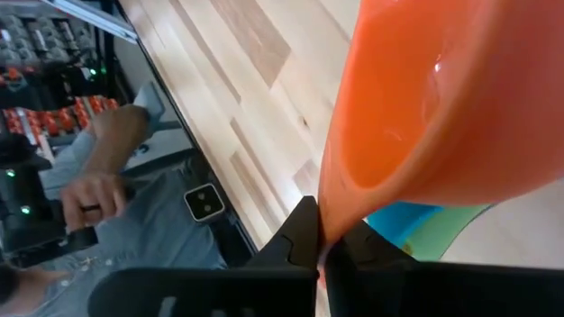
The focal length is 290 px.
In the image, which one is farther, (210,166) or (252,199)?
(210,166)

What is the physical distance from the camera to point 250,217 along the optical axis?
1.206 ft

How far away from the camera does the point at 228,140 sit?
0.36 metres

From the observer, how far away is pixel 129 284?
0.03 meters

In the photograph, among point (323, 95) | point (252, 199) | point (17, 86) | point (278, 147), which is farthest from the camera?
point (17, 86)

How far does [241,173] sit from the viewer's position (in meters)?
0.35

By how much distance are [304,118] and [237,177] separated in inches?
5.95

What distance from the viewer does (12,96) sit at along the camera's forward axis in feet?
1.98

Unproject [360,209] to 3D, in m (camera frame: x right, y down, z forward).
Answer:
(0.019, 0.012, 0.069)

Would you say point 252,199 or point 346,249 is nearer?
point 346,249

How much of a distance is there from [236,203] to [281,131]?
0.15 meters

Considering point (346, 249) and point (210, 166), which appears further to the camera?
point (210, 166)

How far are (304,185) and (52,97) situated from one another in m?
0.66

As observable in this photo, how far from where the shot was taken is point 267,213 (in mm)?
334

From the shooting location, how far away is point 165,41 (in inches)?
16.37

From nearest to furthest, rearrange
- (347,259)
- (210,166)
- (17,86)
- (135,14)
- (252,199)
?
(347,259) → (252,199) → (210,166) → (135,14) → (17,86)

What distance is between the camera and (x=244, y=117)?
31.4 cm

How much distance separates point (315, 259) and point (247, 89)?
0.830ft

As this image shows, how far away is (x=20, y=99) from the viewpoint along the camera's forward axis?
0.61m

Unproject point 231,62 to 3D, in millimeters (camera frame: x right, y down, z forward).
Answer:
(-53, -99, 305)

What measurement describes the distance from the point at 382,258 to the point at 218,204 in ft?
1.14

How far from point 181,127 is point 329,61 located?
1.018ft

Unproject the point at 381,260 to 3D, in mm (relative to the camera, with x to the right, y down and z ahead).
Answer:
(21, 22, 61)
